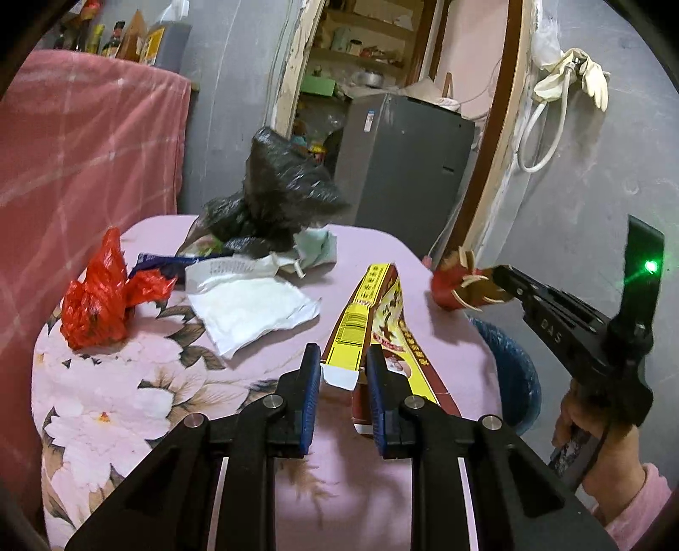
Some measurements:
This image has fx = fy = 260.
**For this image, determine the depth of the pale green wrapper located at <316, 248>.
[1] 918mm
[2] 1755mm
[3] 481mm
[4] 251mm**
4

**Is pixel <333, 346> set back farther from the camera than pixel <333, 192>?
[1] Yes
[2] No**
2

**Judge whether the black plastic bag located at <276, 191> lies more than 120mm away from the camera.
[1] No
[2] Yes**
2

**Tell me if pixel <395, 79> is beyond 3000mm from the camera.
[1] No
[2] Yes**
1

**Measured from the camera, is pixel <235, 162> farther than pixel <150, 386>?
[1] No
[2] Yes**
2

